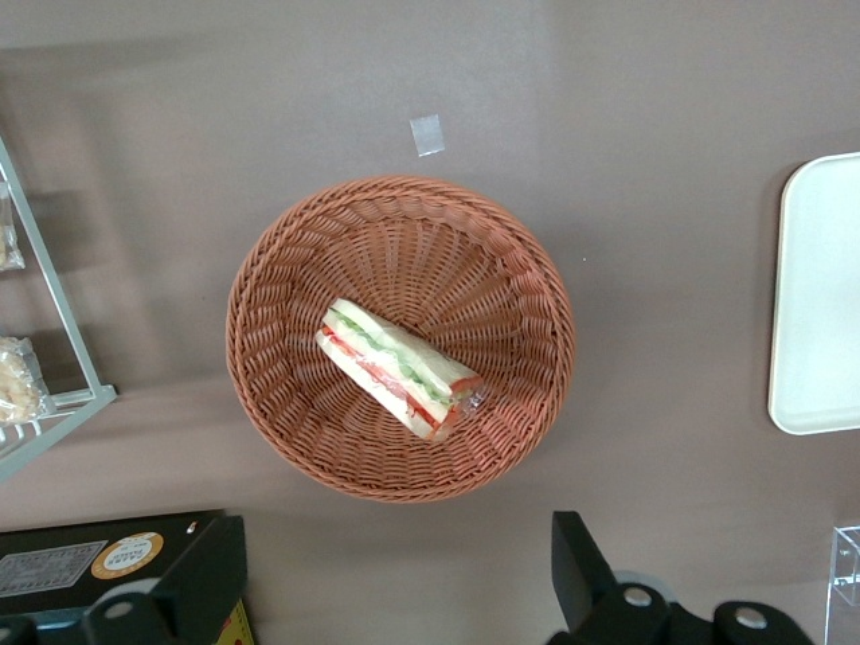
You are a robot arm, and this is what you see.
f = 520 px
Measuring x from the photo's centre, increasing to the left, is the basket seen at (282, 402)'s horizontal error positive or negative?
positive
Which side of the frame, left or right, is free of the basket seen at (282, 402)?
right
